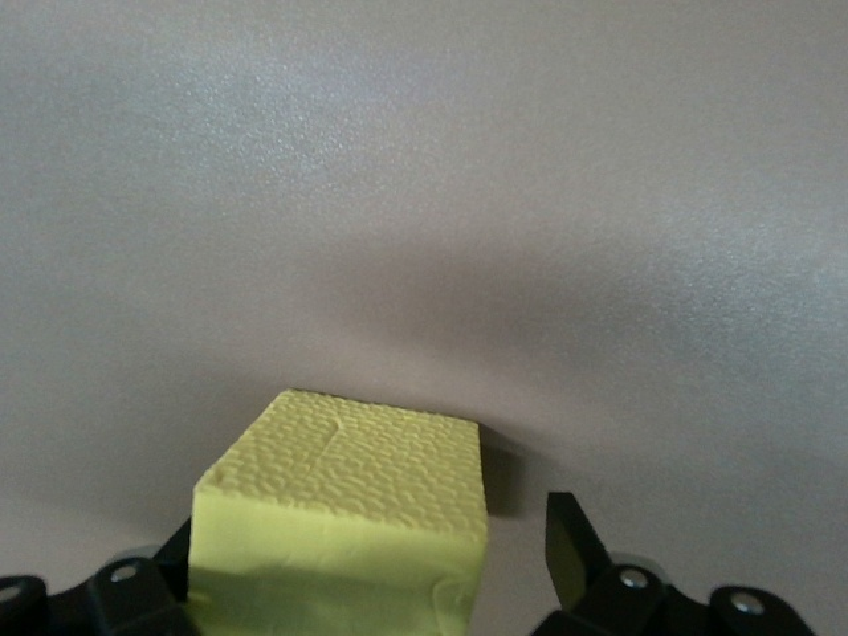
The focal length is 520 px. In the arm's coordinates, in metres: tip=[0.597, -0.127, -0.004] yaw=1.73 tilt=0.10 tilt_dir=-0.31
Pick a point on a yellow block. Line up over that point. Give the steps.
Yellow block: pixel (337, 510)
Where the gripper would land: (396, 515)
Error right in the image ≈ -0.004 m
Error up in the image ≈ 0.036 m
Image right, in the arm's axes = (cos(yaw), sin(yaw)) = (cos(1.73), sin(1.73)) = (-0.159, 0.987)
Image up, in the arm's axes = (-sin(yaw), cos(yaw)) = (-0.987, -0.159)
Move = error right × image right + error up × image up = -0.004 × (-0.159, 0.987) + 0.036 × (-0.987, -0.159) = (-0.035, -0.010) m
New position = tip + move = (0.597, -0.127) + (-0.035, -0.010) = (0.562, -0.137) m
Length of the move = √((-0.035)² + (-0.010)²) = 0.036 m
Lined up already (within 0.02 m)? 0.036 ≥ 0.02, so no
